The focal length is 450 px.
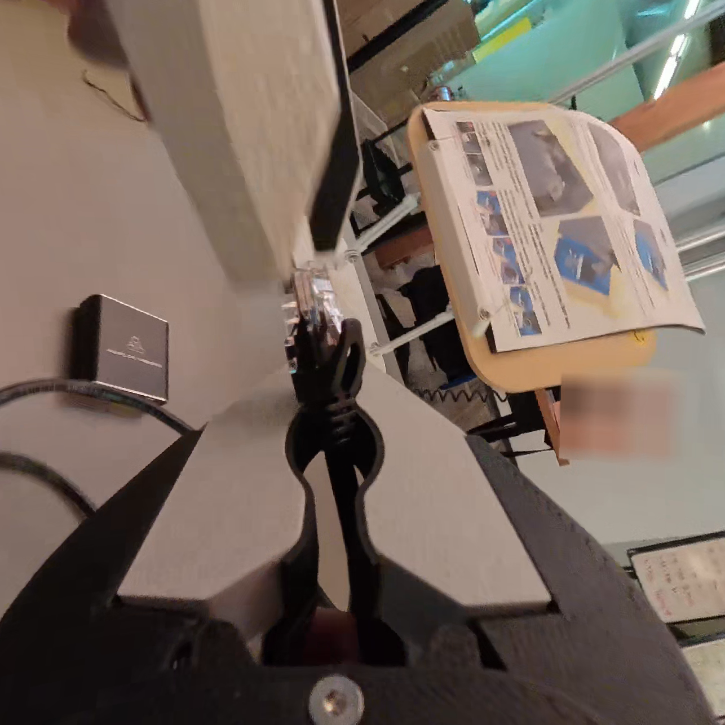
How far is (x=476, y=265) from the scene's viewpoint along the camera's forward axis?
1.545 ft

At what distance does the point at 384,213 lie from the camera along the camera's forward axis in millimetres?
2191

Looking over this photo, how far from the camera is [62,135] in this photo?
303 mm

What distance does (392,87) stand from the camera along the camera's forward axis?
3888 millimetres

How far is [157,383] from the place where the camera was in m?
0.276

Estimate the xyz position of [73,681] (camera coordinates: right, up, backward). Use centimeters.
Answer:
(-3.5, -3.8, -5.0)

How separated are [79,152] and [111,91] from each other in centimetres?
8.2

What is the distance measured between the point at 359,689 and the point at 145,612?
0.102 ft

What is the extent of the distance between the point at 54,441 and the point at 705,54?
506.4 centimetres

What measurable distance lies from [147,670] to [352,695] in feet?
0.083

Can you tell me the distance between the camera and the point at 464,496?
0.081m

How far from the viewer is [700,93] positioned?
2.299 meters

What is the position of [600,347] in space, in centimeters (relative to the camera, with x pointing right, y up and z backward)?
(25.2, 1.4, -50.6)

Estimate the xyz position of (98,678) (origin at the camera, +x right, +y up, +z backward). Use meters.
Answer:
(-0.032, -0.038, -0.050)

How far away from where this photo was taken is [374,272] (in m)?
2.895

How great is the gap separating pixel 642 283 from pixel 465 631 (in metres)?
0.586

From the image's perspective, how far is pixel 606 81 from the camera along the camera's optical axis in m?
4.054
